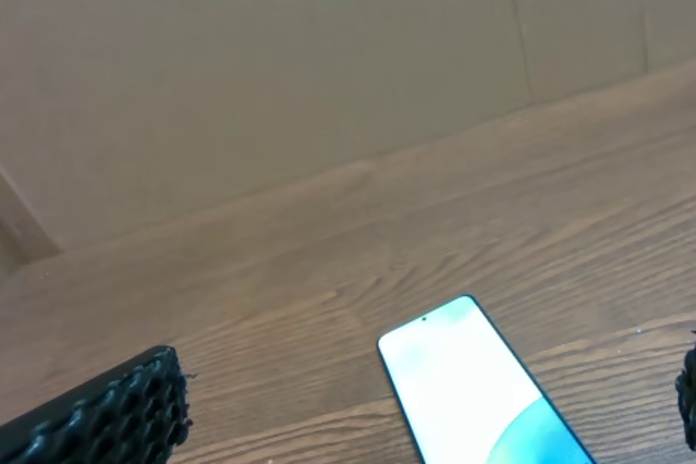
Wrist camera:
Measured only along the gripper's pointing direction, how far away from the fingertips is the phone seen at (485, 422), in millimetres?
109 millimetres
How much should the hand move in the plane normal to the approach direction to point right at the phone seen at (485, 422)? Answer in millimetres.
36 millimetres to the right / 149 millimetres down
